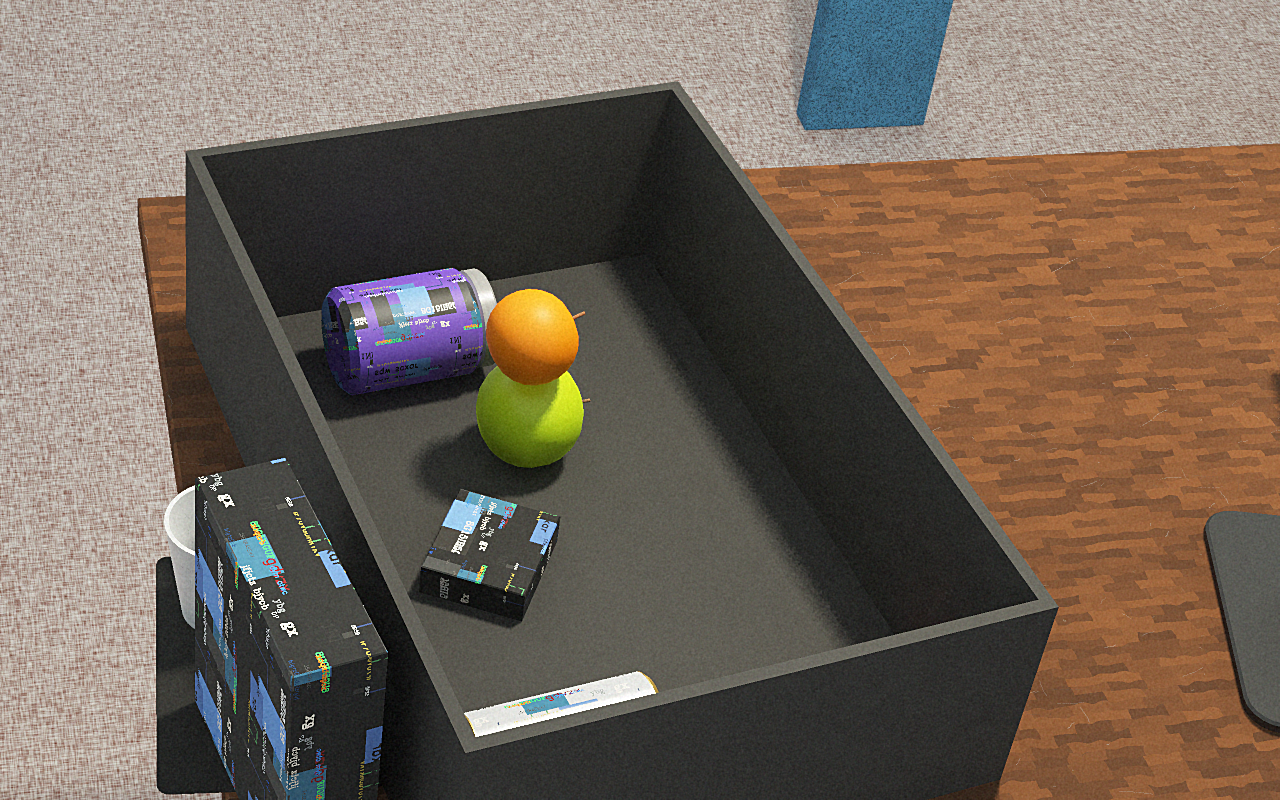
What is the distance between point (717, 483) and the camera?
5.965 ft

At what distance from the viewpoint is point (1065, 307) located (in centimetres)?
203.9

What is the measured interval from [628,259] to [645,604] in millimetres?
397

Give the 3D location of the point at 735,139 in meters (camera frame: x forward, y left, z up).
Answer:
(3.782, -0.150, 0.409)

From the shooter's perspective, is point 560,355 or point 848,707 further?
point 560,355

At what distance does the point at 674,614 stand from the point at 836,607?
120 mm

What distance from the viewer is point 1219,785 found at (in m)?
1.655

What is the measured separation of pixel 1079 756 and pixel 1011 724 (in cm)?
9.2

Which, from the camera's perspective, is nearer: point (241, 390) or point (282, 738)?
point (282, 738)

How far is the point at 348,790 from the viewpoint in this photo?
144.7 cm

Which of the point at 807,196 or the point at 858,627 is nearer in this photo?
the point at 858,627

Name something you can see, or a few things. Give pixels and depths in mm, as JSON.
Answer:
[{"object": "jar", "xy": [407, 329], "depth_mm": 1801}]

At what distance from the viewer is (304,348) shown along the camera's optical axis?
1.877 metres

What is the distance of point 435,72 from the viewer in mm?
3821

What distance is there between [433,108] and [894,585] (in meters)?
2.179

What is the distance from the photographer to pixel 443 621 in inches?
66.08

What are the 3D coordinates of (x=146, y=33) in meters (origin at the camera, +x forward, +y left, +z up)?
(3.805, 0.780, 0.579)

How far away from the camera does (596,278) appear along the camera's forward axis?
78.23 inches
